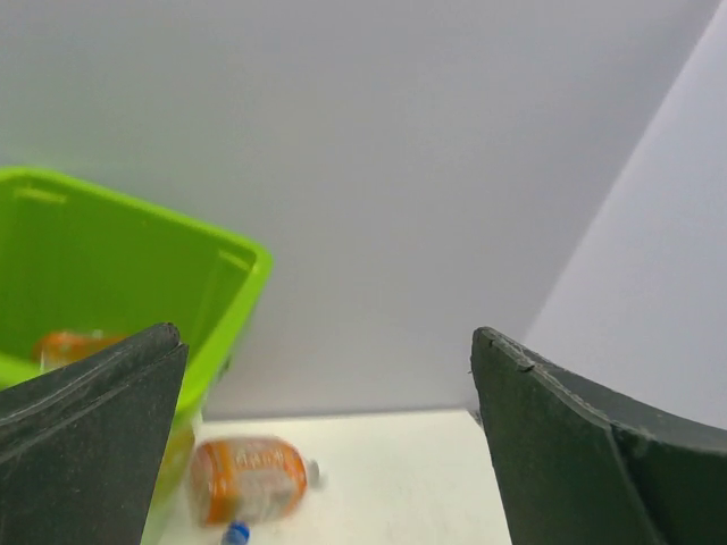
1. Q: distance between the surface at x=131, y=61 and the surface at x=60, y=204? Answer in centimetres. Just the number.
17.0
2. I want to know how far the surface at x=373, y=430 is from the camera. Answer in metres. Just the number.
0.908
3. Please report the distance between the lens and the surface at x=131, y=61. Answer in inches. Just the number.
19.6
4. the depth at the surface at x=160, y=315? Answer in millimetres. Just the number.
558
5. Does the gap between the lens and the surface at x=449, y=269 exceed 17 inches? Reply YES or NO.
YES
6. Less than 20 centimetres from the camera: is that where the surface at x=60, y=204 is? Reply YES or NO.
NO
